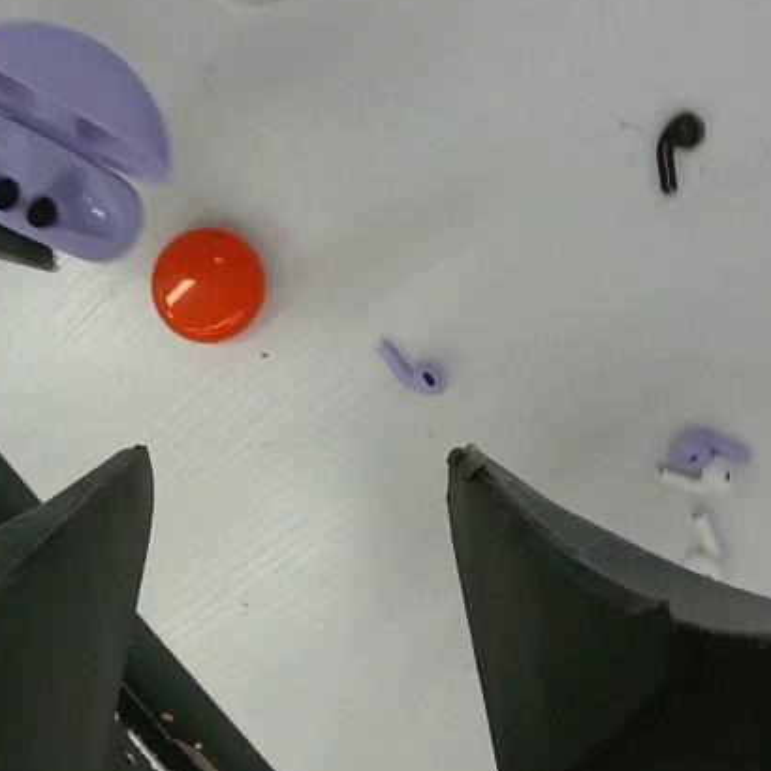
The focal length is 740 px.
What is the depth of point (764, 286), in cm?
30.1
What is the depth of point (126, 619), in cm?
12.8
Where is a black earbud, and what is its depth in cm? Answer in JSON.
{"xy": [687, 128], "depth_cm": 29.1}
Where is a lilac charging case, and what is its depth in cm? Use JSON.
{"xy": [64, 123], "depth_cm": 14.3}
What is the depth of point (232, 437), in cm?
33.2
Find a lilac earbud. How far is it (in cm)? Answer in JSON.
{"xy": [424, 377], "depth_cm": 31.8}
